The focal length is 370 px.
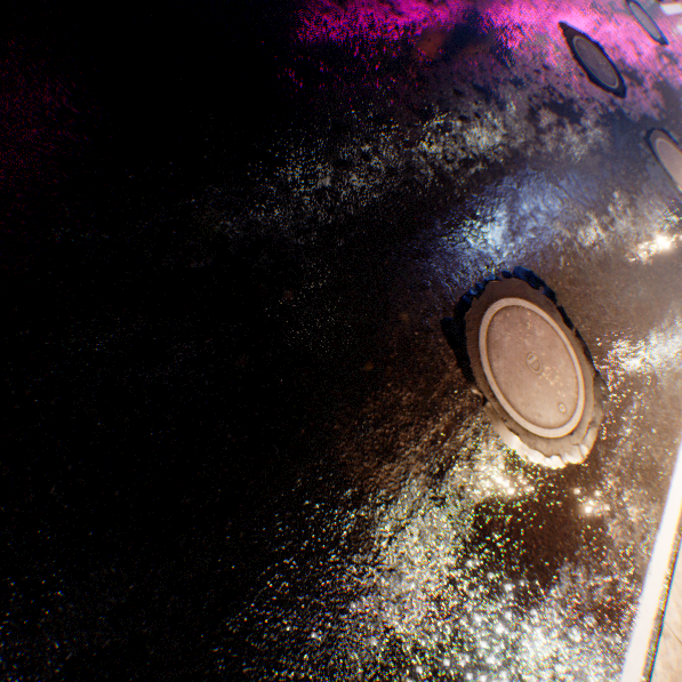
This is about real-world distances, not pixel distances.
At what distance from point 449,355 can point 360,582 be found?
4.44ft

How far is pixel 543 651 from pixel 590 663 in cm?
36

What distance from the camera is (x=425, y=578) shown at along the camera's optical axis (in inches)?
71.0

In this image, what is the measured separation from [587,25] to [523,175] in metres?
5.36

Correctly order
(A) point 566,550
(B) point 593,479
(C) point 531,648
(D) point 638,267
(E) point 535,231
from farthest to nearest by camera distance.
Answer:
1. (D) point 638,267
2. (E) point 535,231
3. (B) point 593,479
4. (A) point 566,550
5. (C) point 531,648

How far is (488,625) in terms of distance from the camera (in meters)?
1.87

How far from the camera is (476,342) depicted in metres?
2.51

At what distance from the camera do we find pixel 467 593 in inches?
73.8

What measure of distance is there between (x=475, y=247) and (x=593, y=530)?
82.0 inches

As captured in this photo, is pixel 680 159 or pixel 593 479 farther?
pixel 680 159

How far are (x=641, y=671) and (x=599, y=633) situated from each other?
1.22 feet

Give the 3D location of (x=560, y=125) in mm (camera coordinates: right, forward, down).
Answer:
(2614, 4370, -2576)

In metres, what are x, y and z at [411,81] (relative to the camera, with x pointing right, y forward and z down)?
(0.63, 3.26, -2.33)

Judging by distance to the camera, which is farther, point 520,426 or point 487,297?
point 487,297

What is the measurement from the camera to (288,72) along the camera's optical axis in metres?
2.58

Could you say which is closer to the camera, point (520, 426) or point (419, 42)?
point (520, 426)

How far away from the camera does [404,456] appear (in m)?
1.97

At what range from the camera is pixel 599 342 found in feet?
10.4

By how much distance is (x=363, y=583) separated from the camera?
1.67m

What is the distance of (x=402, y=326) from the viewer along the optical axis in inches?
89.3

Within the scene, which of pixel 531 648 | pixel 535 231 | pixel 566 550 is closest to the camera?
pixel 531 648

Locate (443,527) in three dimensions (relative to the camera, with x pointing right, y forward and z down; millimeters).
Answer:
(537, 1937, 974)

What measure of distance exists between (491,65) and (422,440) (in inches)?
172
